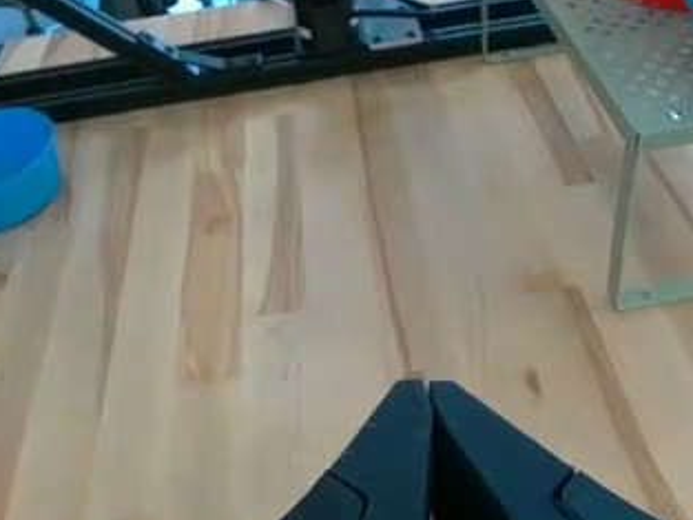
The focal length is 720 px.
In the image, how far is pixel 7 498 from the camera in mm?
406

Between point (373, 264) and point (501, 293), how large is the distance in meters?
0.091

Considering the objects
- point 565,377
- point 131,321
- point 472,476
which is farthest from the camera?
point 131,321

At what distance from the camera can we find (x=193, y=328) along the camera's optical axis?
0.480 metres

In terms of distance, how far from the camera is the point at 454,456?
83mm

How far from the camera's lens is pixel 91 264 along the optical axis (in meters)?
0.540

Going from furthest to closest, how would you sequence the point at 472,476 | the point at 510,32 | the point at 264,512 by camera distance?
1. the point at 510,32
2. the point at 264,512
3. the point at 472,476

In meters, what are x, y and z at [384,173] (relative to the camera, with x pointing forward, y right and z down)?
(0.572, 0.030, -0.068)

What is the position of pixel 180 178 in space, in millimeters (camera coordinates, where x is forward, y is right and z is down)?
(603, -136, -67)

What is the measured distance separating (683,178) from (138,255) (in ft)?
1.329

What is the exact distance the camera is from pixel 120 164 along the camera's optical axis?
627mm

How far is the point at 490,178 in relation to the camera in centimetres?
55.0

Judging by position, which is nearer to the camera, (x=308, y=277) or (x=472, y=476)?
(x=472, y=476)

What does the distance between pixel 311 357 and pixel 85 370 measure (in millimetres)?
148

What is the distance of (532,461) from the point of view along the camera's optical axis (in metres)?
0.076

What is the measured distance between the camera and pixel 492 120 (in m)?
0.601

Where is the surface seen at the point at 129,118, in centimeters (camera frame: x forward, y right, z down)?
(67.8, -19.9, -13.0)

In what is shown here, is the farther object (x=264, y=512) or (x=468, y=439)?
(x=264, y=512)

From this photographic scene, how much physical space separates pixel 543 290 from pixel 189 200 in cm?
28.6

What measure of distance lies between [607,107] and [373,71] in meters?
0.335

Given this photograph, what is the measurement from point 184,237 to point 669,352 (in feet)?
1.138

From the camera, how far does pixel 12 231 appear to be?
1.907ft

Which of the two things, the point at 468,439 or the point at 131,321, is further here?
the point at 131,321
